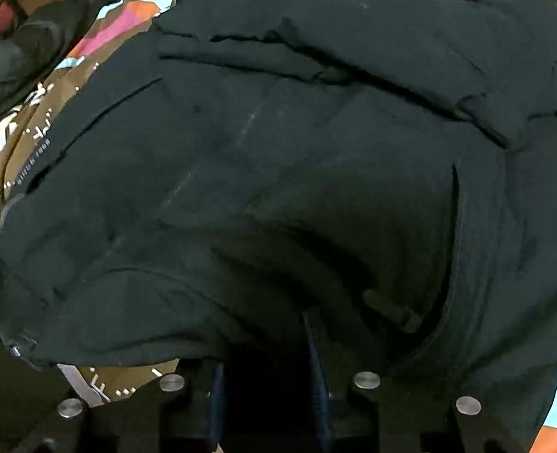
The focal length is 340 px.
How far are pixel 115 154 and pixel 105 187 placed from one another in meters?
0.03

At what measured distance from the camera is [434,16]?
199 mm

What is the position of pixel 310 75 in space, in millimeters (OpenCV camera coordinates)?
(27, -127, 264)

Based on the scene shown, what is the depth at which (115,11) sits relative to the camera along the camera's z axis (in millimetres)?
596

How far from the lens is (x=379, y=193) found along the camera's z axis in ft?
0.68

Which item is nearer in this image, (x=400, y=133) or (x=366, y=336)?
(x=366, y=336)

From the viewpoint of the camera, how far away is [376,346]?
0.17 m

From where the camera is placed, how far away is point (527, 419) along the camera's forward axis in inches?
5.41

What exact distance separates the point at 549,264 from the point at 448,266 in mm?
78

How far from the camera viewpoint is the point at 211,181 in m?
0.24

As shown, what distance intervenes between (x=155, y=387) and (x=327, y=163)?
183 mm

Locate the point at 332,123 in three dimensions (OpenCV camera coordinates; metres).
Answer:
(0.041, -0.077, 0.242)

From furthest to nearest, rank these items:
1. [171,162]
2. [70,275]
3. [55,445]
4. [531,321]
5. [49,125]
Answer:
1. [49,125]
2. [171,162]
3. [70,275]
4. [531,321]
5. [55,445]

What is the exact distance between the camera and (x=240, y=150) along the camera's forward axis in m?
0.25

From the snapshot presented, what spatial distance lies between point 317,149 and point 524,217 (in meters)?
0.16

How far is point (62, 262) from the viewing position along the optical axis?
0.22 m

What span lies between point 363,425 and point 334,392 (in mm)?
13

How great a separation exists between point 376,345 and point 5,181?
402 mm

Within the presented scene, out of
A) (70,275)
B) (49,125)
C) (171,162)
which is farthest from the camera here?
(49,125)

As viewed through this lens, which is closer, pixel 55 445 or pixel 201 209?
pixel 55 445

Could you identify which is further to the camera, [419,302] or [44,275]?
[44,275]

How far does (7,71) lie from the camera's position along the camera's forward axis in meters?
0.43

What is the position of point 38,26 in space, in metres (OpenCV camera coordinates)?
(-0.508, -0.433, 0.489)
